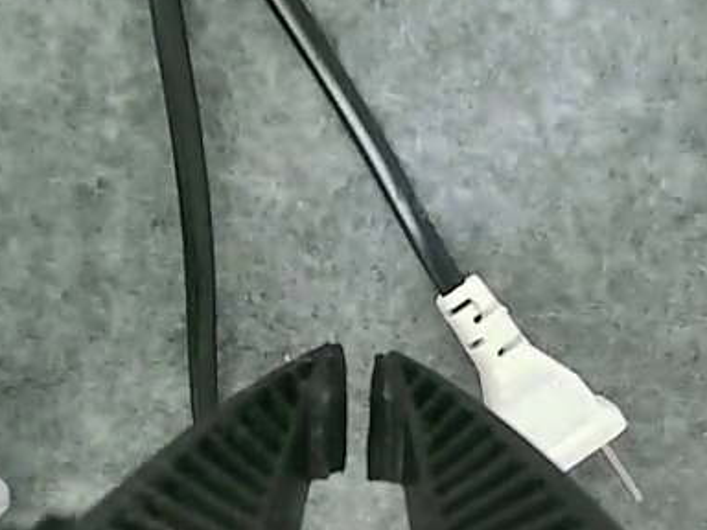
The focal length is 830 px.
Checking the point at x=418, y=374 against the point at x=267, y=115, the one with less depth is the point at x=418, y=374.
The distance from the camera to the white two-prong plug seen at x=533, y=385 is 153 millimeters.
The depth at the point at x=615, y=243 is 161 millimeters.
